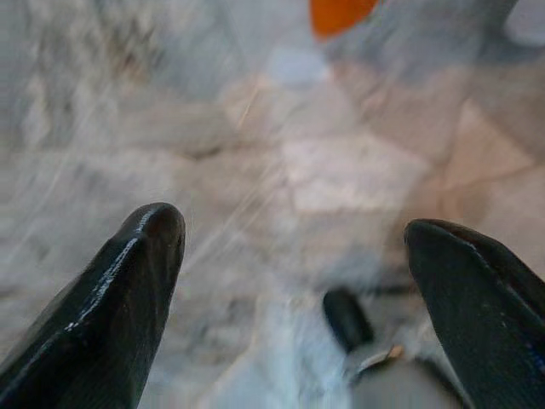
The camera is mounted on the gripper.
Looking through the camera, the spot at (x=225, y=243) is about 0.675 meters away.
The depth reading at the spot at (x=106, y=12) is 0.845 meters.
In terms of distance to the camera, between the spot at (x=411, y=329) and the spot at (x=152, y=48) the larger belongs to the spot at (x=152, y=48).
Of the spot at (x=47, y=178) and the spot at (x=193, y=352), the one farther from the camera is the spot at (x=47, y=178).
